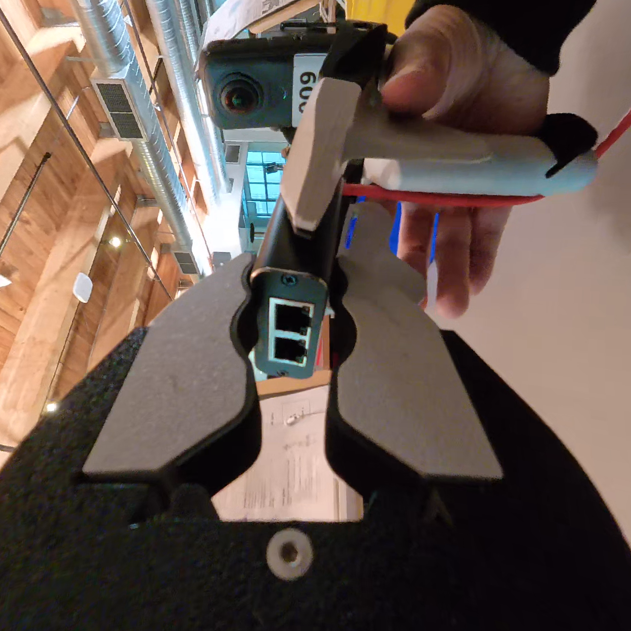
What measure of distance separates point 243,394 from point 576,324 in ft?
0.74

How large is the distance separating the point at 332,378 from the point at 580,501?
0.144ft

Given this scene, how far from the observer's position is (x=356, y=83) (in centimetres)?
12.3

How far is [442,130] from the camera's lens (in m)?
0.12

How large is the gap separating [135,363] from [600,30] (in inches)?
11.11

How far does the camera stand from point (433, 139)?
0.12m

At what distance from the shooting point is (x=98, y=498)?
5.9 cm

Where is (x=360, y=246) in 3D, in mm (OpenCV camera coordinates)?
(21, -34, 185)

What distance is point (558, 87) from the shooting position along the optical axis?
238mm

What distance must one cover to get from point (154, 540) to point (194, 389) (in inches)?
1.16

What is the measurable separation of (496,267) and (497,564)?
11.97 inches

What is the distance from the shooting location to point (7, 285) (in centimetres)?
315.4

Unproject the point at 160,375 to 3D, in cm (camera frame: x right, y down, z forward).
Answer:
(-3.2, 1.2, 7.9)

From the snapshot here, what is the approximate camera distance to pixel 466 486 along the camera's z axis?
6.4 cm

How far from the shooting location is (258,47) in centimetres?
19.2

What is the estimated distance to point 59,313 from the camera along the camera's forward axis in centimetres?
344.4

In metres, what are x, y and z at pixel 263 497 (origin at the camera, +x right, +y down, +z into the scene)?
(-0.071, 0.240, 0.522)
